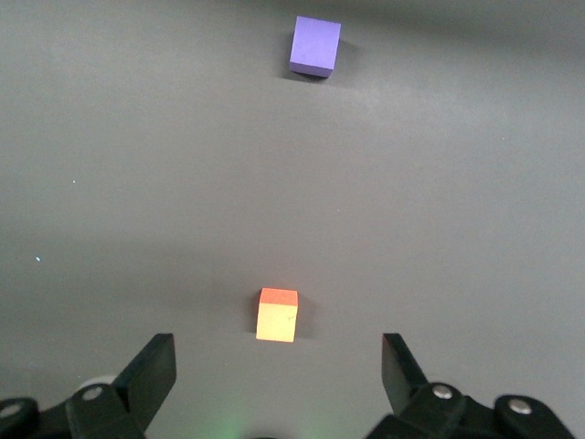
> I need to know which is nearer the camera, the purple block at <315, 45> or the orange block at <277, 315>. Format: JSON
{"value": "purple block"}
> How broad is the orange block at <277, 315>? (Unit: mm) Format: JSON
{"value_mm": 62}
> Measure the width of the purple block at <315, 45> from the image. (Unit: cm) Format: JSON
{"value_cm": 6.2}
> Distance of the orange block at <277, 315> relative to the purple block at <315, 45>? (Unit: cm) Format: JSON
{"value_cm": 40.0}
